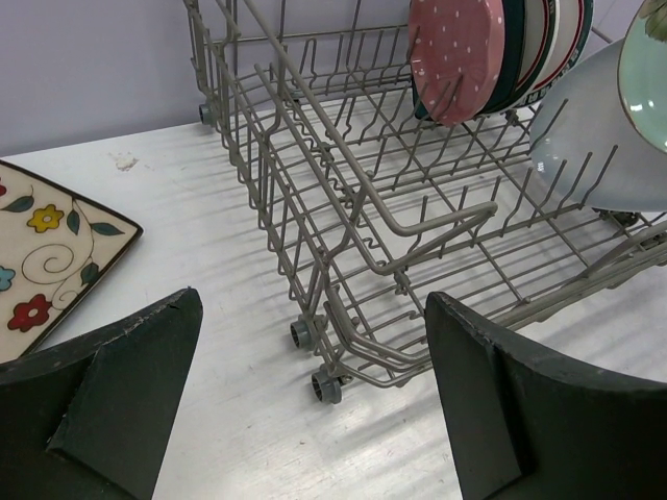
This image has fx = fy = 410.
What lateral direction should the gripper take to retreat from the cream floral square plate at column 60, row 242?
1. left 2. right

2.

Hey, quick one: is the pink dotted plate at column 456, row 35 or the dish rack at column 329, row 190 closer to the gripper's fingertips?
1. the pink dotted plate 2. the dish rack

2.

Is the mint round plate at column 642, row 65 located right of the jaws in this frame?
1. Yes 2. No

1.

In the wrist camera image, which vertical direction is the pink dotted plate at column 456, row 35 from the cream floral square plate at column 60, row 242? Select down or up.
1. up 2. down

1.

depth check: moving the dish rack at column 329, row 190 to the mint round plate at column 642, row 65, does it go closer to the camera or farther from it?
1. closer 2. farther

2.

Looking at the dish rack at column 329, row 190, would the cream floral square plate at column 60, row 242 have to come closer to the camera or go farther from it to end up there?
1. farther 2. closer

2.

